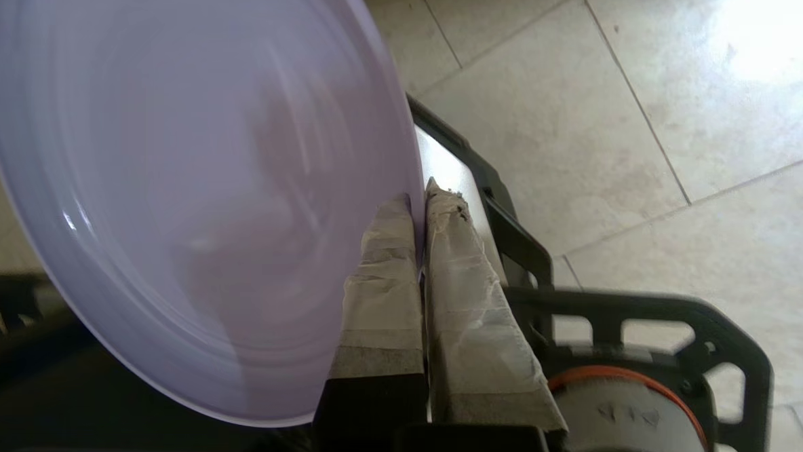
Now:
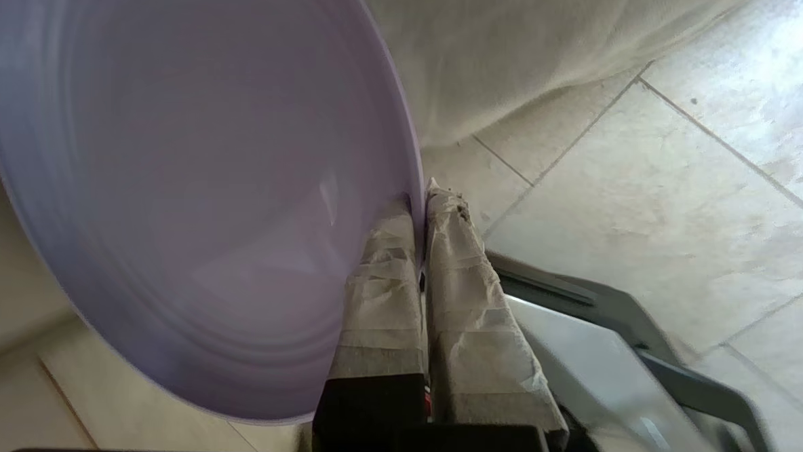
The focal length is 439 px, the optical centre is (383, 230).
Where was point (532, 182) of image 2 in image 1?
[461, 65]
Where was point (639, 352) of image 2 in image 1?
[483, 195]
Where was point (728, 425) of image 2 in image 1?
[528, 275]
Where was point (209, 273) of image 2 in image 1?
out of view
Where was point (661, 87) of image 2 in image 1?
[596, 6]
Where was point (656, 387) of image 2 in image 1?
[485, 226]
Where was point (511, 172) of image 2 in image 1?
[448, 48]
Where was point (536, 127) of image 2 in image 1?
[482, 11]
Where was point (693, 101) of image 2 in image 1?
[615, 28]
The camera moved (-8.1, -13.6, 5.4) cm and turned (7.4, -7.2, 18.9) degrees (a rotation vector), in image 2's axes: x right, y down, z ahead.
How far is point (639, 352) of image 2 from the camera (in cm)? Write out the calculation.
Same point in image 1: (483, 195)
Lens distortion: small
With the camera's turn undone = (483, 195) rotated by (-7.4, 7.2, -18.9) degrees = (533, 210)
Parallax in y = 210 - 352 = -142 px
Pixels from centre = 210 - 230 = -20 px
Depth = (focal length * move down - pixels from centre * move ahead) / parallax = (439 * (-13.6) - (-20) * 5.4) / (-142) = (-5970.4 - (-108)) / (-142) = -5862.4 / (-142) = 41.3 cm
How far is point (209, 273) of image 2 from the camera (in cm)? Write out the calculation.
Same point in image 1: out of view, so can't triangulate
Depth ≈ 20.5 cm
